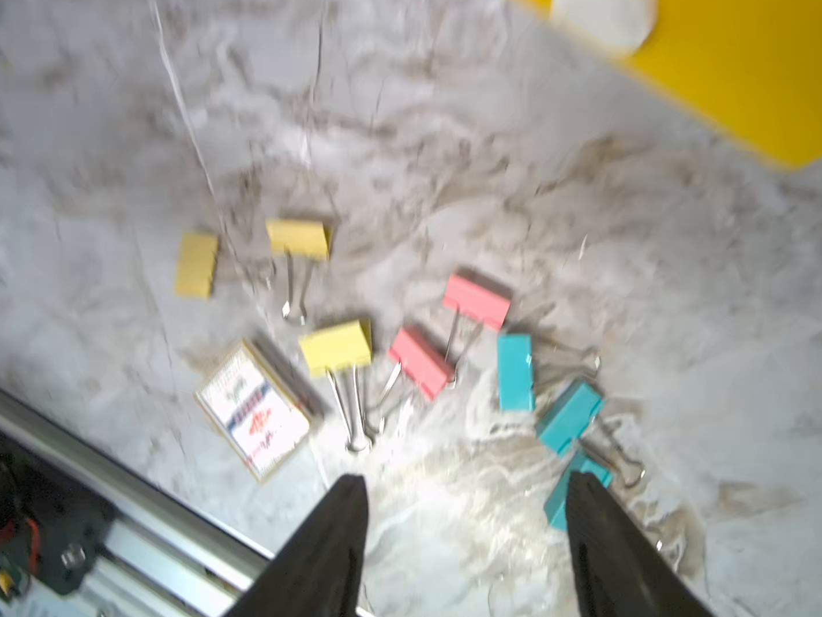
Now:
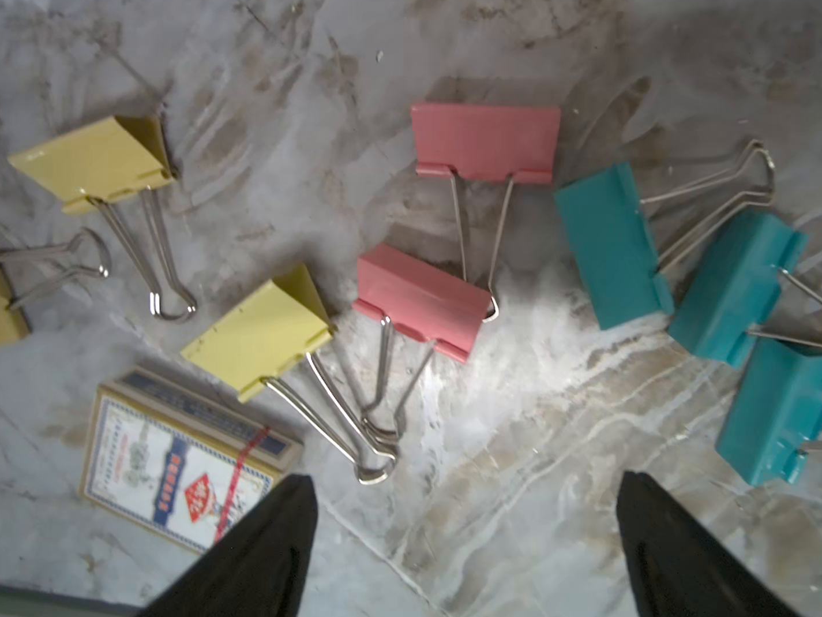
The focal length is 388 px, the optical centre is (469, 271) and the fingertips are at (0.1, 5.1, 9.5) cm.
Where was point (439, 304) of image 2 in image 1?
[430, 367]
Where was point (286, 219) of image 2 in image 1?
[371, 296]
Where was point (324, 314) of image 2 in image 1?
[370, 349]
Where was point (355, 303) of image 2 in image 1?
[388, 350]
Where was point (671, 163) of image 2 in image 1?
[556, 344]
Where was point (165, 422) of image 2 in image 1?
[265, 372]
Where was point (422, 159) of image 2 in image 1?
[446, 296]
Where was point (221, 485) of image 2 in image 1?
[274, 419]
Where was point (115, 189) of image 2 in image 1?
[299, 250]
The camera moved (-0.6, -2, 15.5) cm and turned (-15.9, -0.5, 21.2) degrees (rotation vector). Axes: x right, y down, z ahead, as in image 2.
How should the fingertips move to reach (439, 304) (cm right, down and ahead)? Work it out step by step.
Same point in image 1: (430, 367)
Lens distortion: small, but non-square pixels can throw off triangulation
Estimated depth ~ 14.7 cm
Right of the camera ~ -1.1 cm
Down from the camera ~ 1.1 cm
Offset = (right, down, depth) - fingertips = (-1.1, 1.1, 14.7) - (0.1, 5.1, 9.5) = (-1.2, -4.0, 5.2) cm
Between the fingers? no
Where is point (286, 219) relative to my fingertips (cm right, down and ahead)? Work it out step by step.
Same point in image 1: (371, 296)
Lens distortion: small
Corrected for the turn = (371, 296) rotated by (15.9, 0.5, -21.2) degrees = (370, 223)
Disparity in x = 370 - 286 = 84 px
Pixels from centre = 370 - 469 = -99 px
Depth = (focal length * move right - pixels from centre * move ahead) / disparity = (388 * (-0.6) - (-99) * 15.5) / 84 = (-232.8 - (-1534.5)) / 84 = 1301.7 / 84 = 15.5 cm
Right of the camera = (x - centre x) * depth / focal length = (286 - 469) * 15.5 / 388 = -7.3 cm
Down from the camera = (y - centre y) * depth / focal length = (219 - 271) * 15.5 / 388 = -2.1 cm
Offset = (right, down, depth) - fingertips = (-7.3, -2.1, 15.5) - (0.1, 5.1, 9.5) = (-7.4, -7.2, 6.0) cm
Between the fingers? no
